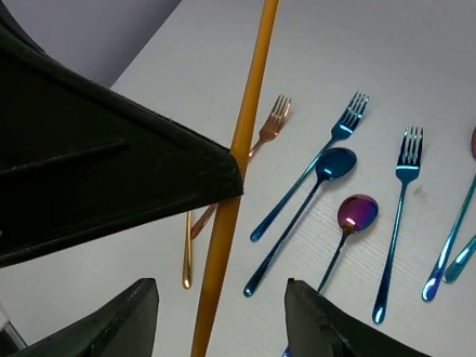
Prompt: How much approach distance remains between the fingertips and the blue fork seen at (348, 121)? Tell me briefly.
Response: 34.4 cm more.

Prompt: how far left-right is the blue fork seen at (348, 121) relative to the hand
Tell me briefly.
Response: It's 15.1 cm right.

